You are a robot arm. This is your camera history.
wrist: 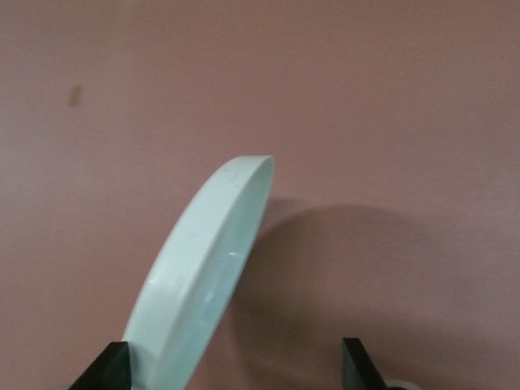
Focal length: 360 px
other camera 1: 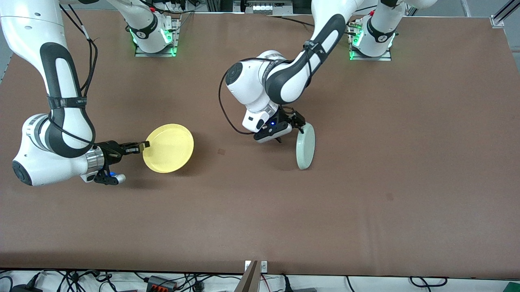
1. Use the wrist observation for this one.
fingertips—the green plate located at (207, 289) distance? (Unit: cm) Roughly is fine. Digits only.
12
